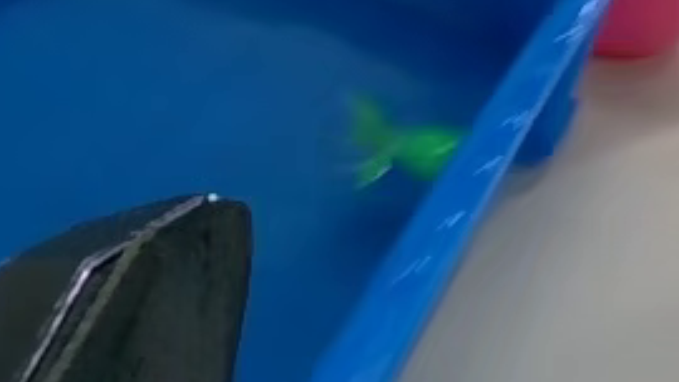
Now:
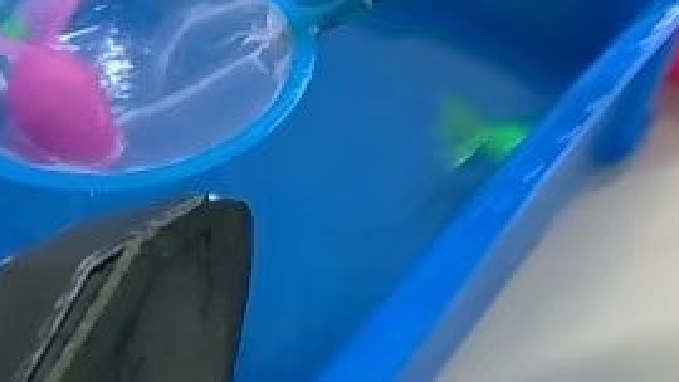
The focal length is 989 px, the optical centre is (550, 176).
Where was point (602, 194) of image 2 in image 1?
[531, 193]
